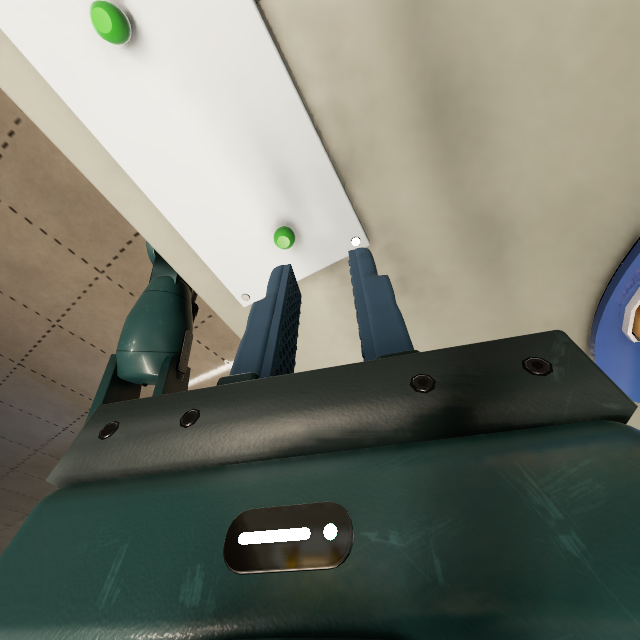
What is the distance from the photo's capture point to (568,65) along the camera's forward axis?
6.09 inches

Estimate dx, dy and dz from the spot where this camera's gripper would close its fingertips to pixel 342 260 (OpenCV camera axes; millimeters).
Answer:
(15, -21, 71)

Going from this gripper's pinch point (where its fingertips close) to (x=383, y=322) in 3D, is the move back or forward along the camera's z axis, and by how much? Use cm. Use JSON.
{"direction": "back", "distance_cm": 5.6}

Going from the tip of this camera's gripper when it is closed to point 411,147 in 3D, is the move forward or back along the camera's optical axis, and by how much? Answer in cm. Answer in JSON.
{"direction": "forward", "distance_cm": 2.6}

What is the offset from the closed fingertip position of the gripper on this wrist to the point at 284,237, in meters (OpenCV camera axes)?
(-0.024, -0.029, 0.037)

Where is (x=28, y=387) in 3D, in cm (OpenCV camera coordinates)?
(-158.3, 36.6, 162.7)

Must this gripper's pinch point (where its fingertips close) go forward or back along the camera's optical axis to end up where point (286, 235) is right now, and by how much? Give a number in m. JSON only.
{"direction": "forward", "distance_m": 0.037}

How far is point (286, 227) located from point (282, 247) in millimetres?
13

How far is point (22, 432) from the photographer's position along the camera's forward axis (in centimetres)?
189.4

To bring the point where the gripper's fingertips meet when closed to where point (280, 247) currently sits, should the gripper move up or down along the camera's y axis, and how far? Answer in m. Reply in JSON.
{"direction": "up", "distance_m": 0.023}

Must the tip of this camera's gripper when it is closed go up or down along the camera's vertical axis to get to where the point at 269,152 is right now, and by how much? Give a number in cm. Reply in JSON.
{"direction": "up", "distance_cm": 7.3}

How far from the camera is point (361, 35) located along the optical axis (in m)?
0.15

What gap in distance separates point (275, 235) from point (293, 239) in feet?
0.04

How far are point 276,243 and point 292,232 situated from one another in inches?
0.49

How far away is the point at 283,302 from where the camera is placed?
0.12m

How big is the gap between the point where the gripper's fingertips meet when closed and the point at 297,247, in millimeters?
65

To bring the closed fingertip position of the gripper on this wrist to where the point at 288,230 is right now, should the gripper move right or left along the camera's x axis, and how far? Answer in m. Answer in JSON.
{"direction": "left", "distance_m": 0.022}

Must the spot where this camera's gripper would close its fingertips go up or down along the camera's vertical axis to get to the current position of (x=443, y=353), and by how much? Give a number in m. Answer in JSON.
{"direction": "down", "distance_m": 0.030}

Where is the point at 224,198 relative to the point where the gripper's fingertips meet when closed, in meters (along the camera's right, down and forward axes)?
(-0.062, -0.053, 0.036)

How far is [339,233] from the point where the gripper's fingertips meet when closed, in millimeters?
62
